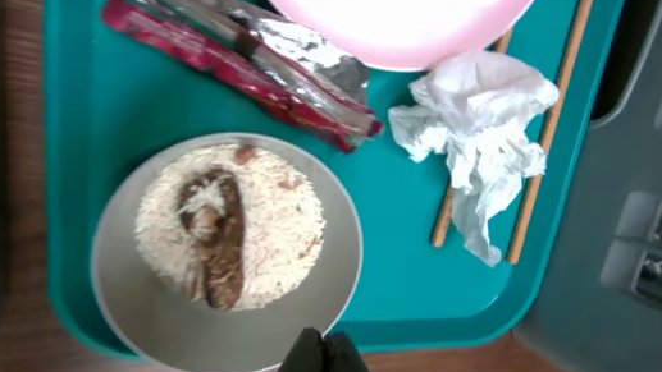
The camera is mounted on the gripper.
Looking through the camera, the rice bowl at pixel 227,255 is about 20.0cm away.
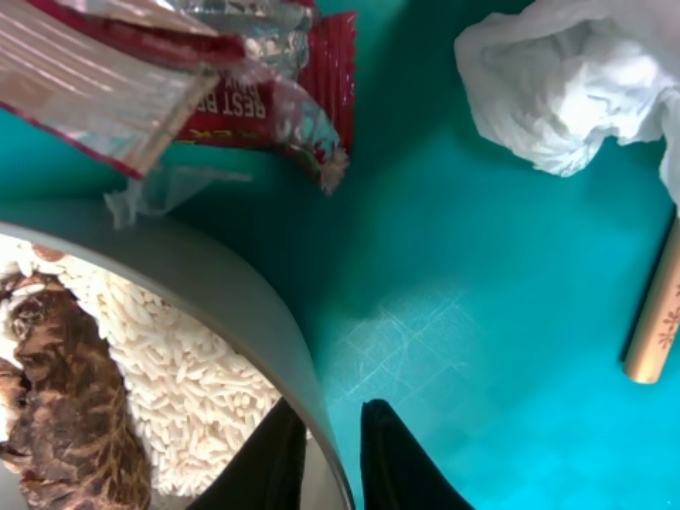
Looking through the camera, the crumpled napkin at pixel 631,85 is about 7.4cm away.
